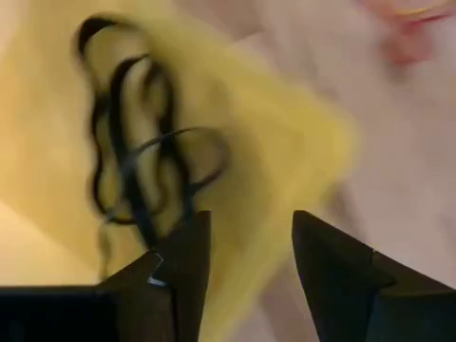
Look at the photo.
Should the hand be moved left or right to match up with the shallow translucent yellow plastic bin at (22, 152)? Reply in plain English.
That's left.
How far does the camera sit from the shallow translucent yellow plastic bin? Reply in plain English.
Roughly 22.9 centimetres from the viewpoint.
